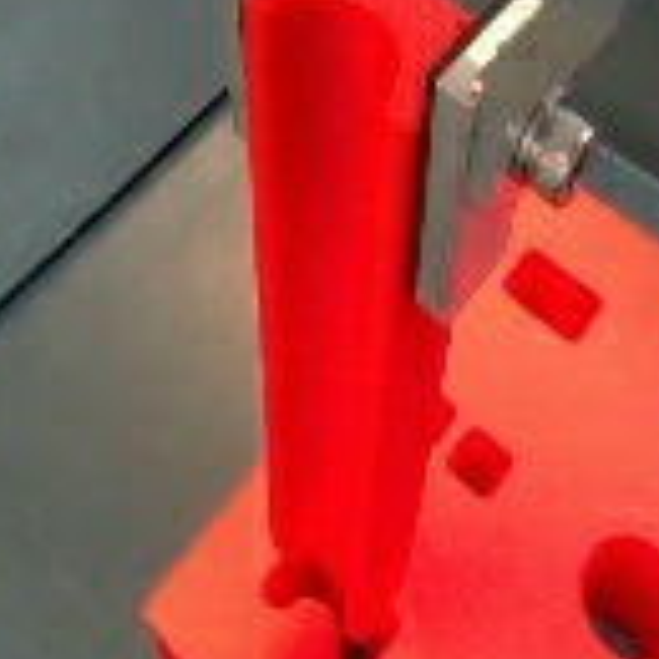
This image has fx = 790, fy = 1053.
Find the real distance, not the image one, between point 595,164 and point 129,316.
24.8 cm
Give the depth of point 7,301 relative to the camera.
38.2 cm
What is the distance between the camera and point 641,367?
30.1 cm
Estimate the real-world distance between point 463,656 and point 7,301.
25.5 cm
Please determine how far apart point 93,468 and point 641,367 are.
22.6 cm
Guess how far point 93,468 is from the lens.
33.8 cm
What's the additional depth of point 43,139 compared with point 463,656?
14.4 cm
